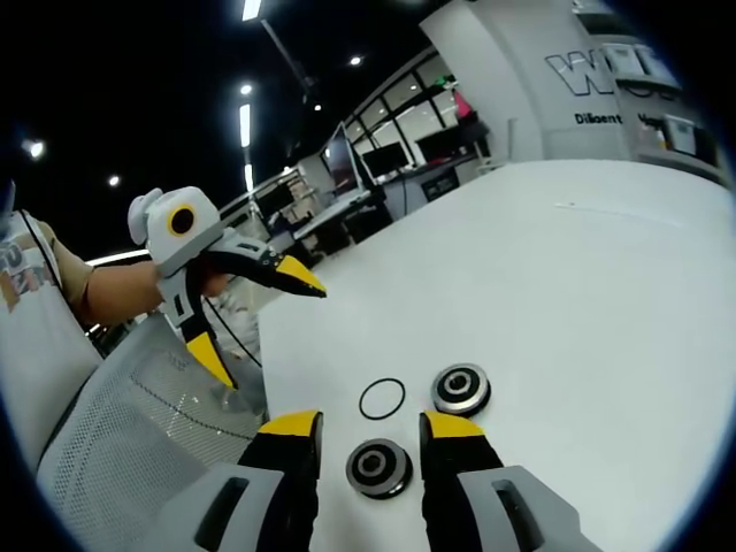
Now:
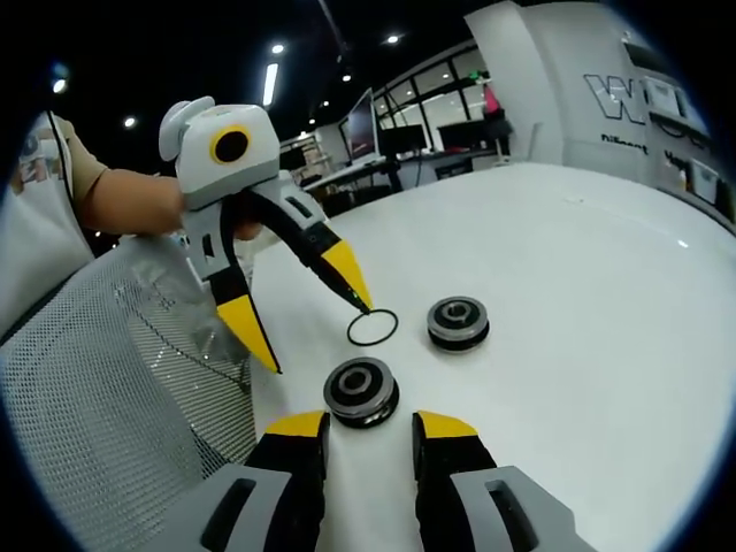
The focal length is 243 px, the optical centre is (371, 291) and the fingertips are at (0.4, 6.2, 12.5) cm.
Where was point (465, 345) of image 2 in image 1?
[468, 414]
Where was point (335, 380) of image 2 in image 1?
[354, 462]
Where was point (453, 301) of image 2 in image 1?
[453, 371]
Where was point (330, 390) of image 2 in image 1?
[351, 471]
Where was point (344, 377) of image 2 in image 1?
[362, 460]
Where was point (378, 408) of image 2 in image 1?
[394, 484]
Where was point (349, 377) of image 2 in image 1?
[366, 460]
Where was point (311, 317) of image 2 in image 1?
[322, 382]
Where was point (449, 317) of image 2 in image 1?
[451, 391]
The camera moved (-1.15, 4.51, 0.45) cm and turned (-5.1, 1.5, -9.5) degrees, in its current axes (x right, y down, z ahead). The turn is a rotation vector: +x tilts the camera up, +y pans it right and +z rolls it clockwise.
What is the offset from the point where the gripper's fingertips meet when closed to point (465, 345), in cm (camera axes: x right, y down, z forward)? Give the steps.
In image 1: (468, 414)
Lens distortion: too large to triangulate
Depth ≈ 14.3 cm
Right of the camera ≈ 6.0 cm
Down from the camera ≈ 3.4 cm
Offset = (right, down, depth) − fingertips = (6.0, 3.4, 14.3) − (0.4, 6.2, 12.5) = (5.6, -2.8, 1.8) cm
Between the fingers? no
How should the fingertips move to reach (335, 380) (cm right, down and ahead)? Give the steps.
In image 1: (354, 462)
Lens distortion: too large to triangulate
Depth ≈ 13.8 cm
Right of the camera ≈ -2.1 cm
Down from the camera ≈ 5.3 cm
Offset = (right, down, depth) − fingertips = (-2.1, 5.3, 13.8) − (0.4, 6.2, 12.5) = (-2.5, -0.9, 1.3) cm
Between the fingers? maybe
